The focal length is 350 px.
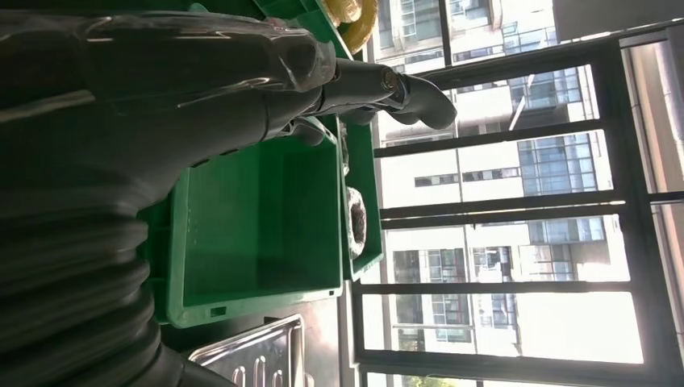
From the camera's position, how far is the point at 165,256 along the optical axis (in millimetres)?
254

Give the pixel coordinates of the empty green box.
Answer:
(258, 234)
